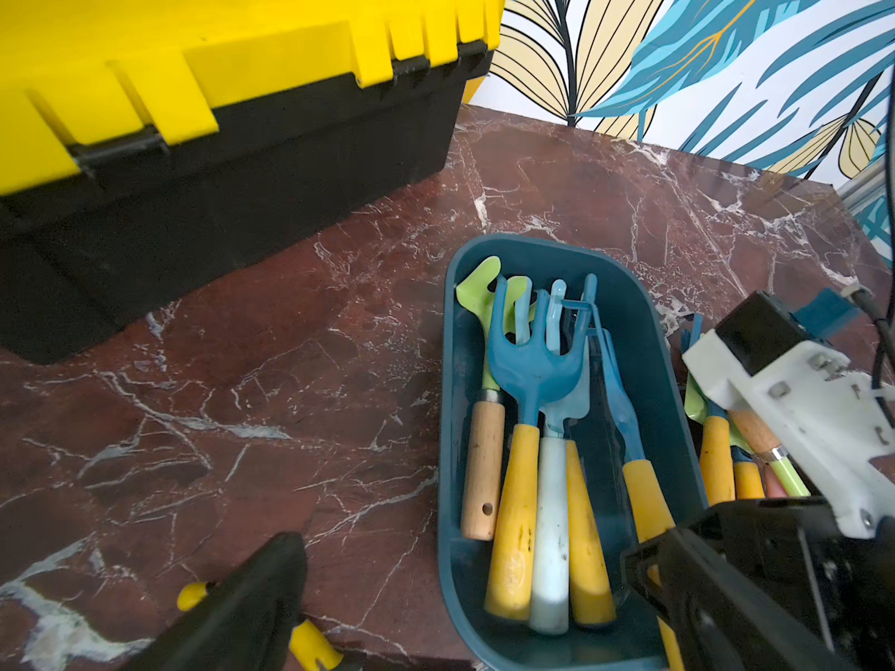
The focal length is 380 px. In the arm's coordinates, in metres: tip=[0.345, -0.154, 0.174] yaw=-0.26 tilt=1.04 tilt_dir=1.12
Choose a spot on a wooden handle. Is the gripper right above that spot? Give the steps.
Wooden handle: at (488, 413)
Where the gripper would land: (398, 562)
Offset right in the image ≈ 0.046 m
Offset up in the image ≈ 0.083 m
Image right, in the arm's axes = (cos(yaw), sin(yaw)) = (cos(-0.26), sin(-0.26)) = (0.966, -0.257)
Image up, in the arm's axes = (-sin(yaw), cos(yaw)) = (0.257, 0.966)
Move = offset right · image right + offset up · image up = 0.046 · (0.966, -0.257) + 0.083 · (0.257, 0.966) = (0.066, 0.068) m
Goal = tip + move = (0.345, -0.154) + (0.066, 0.068) = (0.411, -0.086) m
Length of the move = √(0.066² + 0.068²) = 0.095 m
Lined up (within 0.02 m)? 0.095 ≥ 0.02, so no
